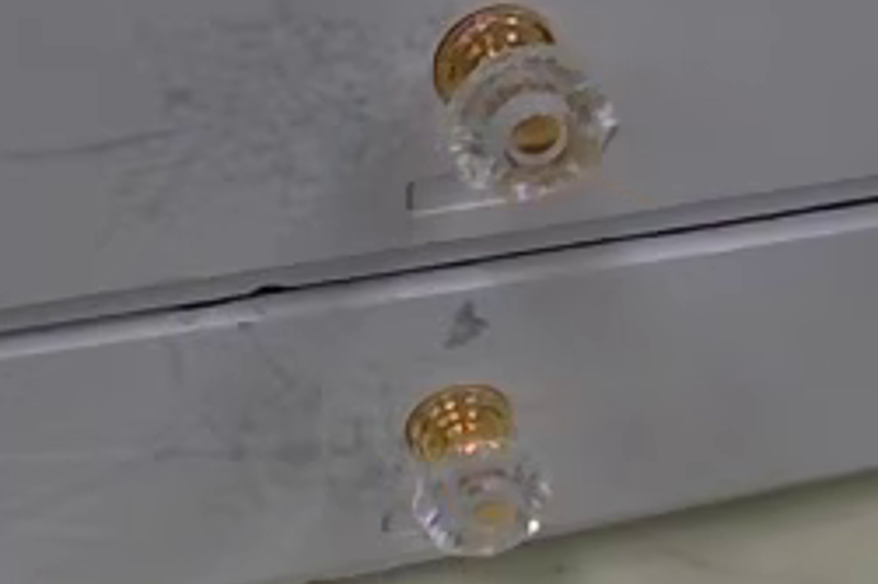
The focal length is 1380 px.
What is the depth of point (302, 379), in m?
0.184
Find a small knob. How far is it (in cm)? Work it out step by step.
Pixel: (480, 494)
Opposite edges: (434, 397), (504, 550)
Apparent size = sqrt((504 - 434)^2 + (550 - 397)^2) = 168 px
Actual size: about 2.5 cm
Depth = focal length * actual size / apparent size = 1380 * 2.5 / 168 = 20.5 cm
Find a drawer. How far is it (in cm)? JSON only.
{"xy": [106, 96], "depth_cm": 15.5}
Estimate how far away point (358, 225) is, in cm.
17.2
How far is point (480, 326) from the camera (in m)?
0.186
